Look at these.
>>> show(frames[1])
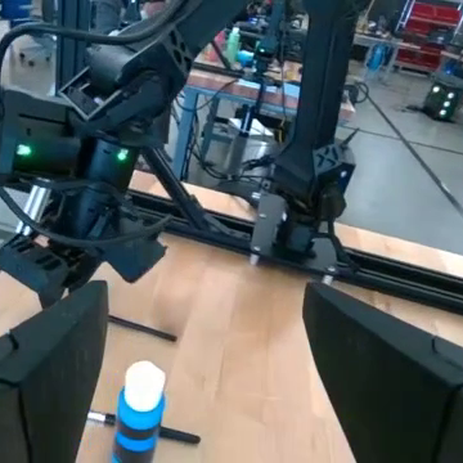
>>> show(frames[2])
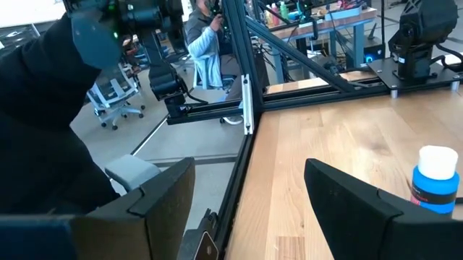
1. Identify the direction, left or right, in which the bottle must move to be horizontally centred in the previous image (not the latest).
right
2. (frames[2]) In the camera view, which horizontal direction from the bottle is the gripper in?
left
